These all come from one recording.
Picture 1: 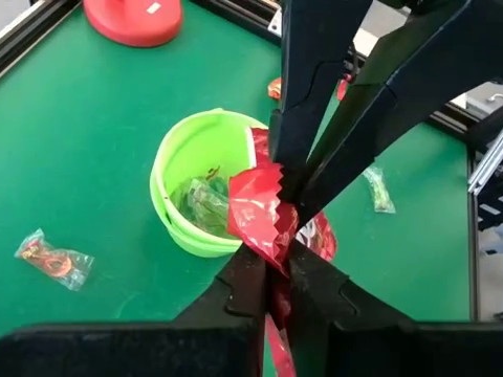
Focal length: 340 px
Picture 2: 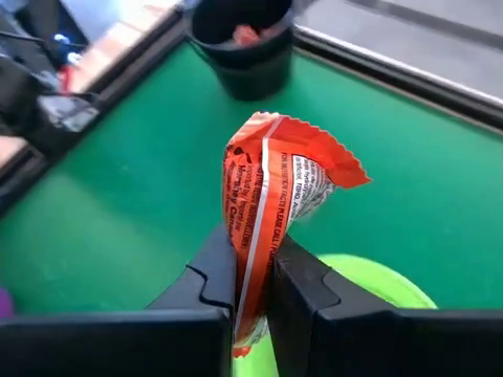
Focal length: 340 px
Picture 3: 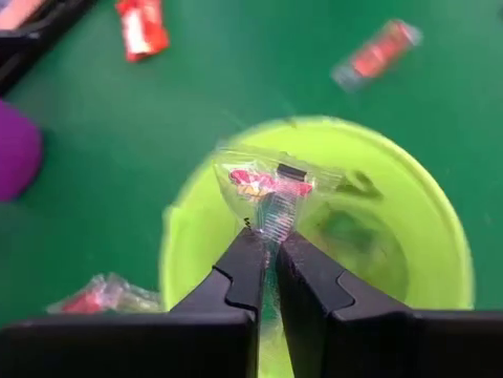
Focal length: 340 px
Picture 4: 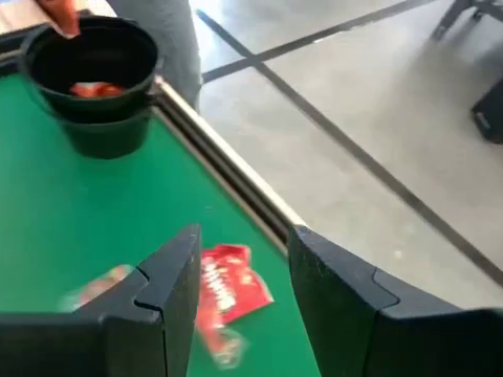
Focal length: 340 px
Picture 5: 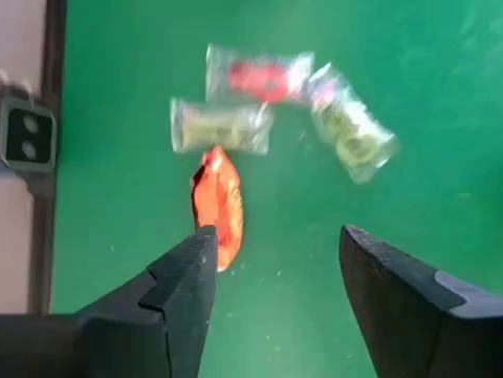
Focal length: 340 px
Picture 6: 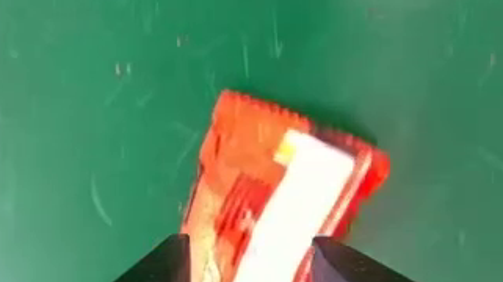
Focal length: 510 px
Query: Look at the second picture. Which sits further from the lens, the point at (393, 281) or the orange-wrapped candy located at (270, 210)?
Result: point at (393, 281)
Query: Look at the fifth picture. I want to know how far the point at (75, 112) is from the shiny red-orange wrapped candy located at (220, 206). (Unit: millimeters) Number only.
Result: 140
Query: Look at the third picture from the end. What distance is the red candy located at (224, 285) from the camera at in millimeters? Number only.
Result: 350
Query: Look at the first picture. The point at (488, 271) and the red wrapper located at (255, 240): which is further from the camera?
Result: point at (488, 271)
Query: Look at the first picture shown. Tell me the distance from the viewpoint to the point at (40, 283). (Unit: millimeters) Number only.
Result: 338
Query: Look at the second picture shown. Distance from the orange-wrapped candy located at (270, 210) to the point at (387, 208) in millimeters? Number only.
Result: 348
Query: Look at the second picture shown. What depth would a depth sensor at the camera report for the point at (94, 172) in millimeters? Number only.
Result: 508
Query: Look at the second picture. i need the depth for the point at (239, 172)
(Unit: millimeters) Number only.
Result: 84
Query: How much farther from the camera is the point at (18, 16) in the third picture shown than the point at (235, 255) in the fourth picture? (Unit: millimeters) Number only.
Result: 180
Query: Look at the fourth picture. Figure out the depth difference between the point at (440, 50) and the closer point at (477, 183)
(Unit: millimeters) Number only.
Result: 649
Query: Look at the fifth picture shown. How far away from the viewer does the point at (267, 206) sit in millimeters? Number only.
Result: 246
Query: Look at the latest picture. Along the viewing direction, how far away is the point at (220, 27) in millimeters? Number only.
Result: 150
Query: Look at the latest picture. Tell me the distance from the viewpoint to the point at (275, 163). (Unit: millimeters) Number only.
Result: 144
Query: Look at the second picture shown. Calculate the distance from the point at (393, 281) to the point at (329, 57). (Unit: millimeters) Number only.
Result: 364
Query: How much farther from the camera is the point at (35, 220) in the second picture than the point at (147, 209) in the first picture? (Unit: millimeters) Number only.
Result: 80
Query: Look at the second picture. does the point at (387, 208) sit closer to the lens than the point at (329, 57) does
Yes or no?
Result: Yes
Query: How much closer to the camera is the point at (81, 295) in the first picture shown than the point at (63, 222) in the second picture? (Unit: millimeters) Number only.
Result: 131
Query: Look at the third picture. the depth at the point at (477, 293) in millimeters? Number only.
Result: 227
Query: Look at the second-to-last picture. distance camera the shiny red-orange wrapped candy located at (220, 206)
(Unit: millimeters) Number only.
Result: 235
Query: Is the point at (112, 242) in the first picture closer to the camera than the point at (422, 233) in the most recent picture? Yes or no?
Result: No
